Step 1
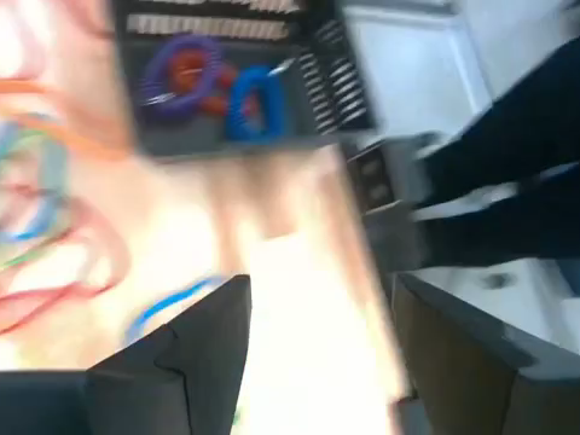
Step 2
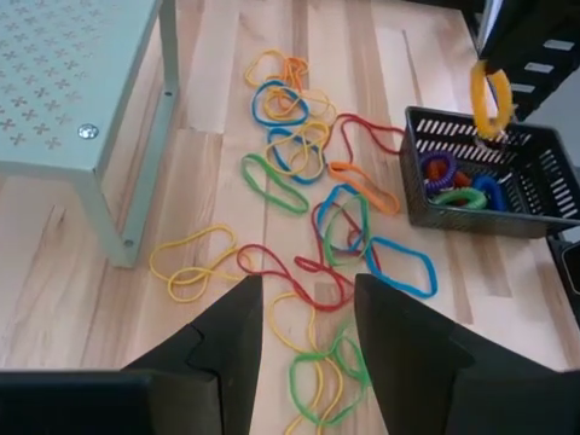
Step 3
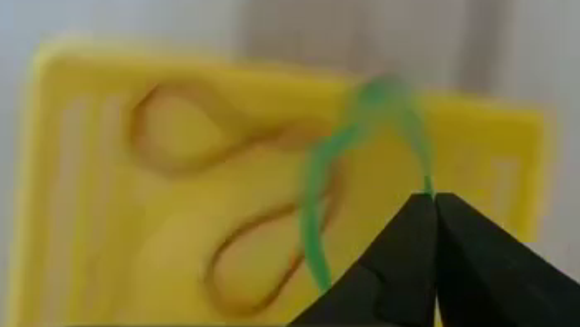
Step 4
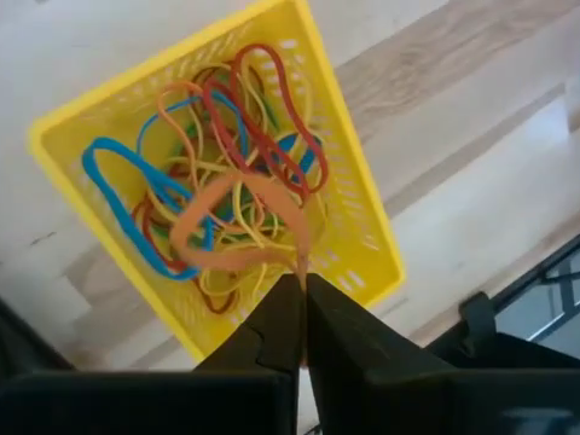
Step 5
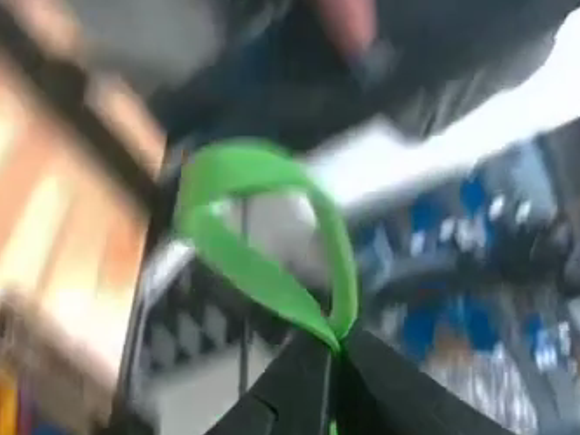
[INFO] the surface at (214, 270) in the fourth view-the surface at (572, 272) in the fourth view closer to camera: surface at (214, 270) in the fourth view
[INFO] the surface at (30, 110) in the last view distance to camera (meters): 0.560
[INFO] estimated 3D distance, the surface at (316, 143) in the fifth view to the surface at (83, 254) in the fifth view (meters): 0.264
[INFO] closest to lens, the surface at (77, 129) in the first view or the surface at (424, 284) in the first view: surface at (424, 284) in the first view
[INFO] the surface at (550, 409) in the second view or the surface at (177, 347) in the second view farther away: surface at (177, 347) in the second view
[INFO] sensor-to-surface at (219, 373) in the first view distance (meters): 0.072
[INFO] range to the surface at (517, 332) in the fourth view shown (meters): 0.355
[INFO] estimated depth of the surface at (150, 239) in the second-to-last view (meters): 0.181
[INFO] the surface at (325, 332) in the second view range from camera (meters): 0.299
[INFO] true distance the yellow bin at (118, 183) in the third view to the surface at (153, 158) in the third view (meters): 0.015
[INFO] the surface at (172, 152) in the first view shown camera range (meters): 0.220
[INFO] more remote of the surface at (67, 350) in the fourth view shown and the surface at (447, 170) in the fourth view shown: surface at (447, 170) in the fourth view shown
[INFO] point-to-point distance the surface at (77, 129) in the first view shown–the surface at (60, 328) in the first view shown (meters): 0.112
